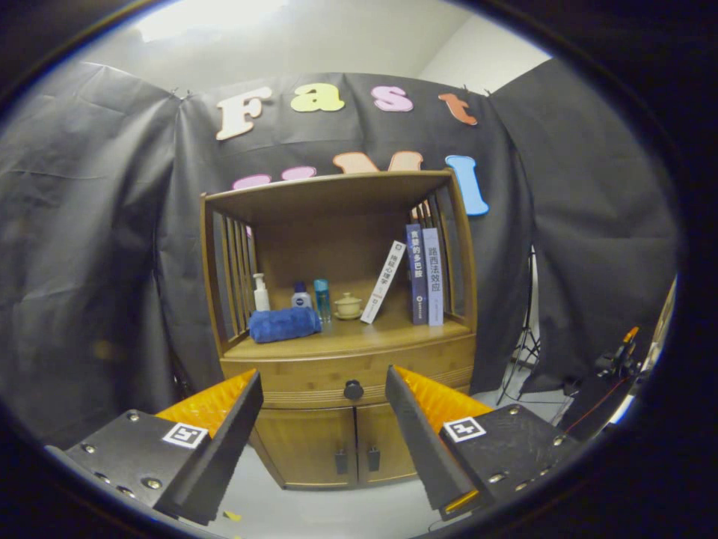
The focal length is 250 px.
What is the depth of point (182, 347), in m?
0.739
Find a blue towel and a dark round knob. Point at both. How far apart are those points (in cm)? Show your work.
Blue towel: at (293, 323), depth ≈ 57.2 cm
Dark round knob: at (353, 391), depth ≈ 43.2 cm
Gap in the image plane ≈ 18.7 cm
Depth gap = 57.2 - 43.2 = 14.0 cm
Distance = √(gap in the image plane² + depth gap²) = √(18.7² + 14.0²) = 23.4 cm
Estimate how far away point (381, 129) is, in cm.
79.0
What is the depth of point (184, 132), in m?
0.721
